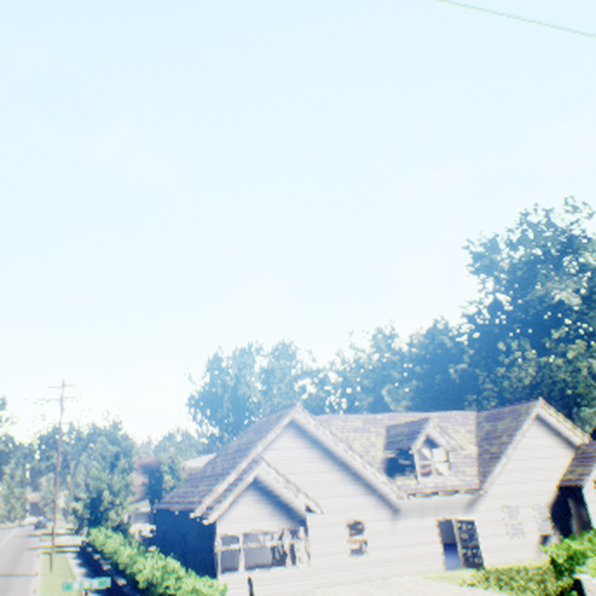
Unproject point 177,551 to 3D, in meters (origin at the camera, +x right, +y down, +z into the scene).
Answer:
(-6.18, 12.31, 28.30)

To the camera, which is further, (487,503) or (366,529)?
(487,503)

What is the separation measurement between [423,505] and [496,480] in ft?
15.7

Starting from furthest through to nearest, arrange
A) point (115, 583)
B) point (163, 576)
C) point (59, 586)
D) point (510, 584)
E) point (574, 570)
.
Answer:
point (59, 586)
point (115, 583)
point (510, 584)
point (574, 570)
point (163, 576)

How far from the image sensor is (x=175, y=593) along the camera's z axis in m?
17.0

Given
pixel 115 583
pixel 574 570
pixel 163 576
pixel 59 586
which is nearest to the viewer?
pixel 163 576

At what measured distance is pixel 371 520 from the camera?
28.4 m

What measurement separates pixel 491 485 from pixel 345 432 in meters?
7.81

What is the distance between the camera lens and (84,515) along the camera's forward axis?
240 ft

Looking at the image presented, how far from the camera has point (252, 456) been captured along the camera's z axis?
86.9 feet

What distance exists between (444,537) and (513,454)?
1114 cm

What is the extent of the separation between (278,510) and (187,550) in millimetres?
4803

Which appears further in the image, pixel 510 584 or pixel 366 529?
pixel 366 529

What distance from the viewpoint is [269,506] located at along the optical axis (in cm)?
2538

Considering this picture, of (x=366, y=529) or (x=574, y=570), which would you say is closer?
(x=574, y=570)

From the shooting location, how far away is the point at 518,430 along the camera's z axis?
33.0 metres

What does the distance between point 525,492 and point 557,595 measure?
34.4 ft

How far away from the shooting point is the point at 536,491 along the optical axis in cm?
3273

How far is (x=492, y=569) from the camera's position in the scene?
28.2 metres

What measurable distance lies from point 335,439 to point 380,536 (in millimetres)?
4790

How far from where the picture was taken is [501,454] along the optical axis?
32.1 metres

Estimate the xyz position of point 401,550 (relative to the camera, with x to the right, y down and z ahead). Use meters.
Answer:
(4.56, 11.71, 28.51)

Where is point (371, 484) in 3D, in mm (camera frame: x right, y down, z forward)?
(3304, 8913, 28962)
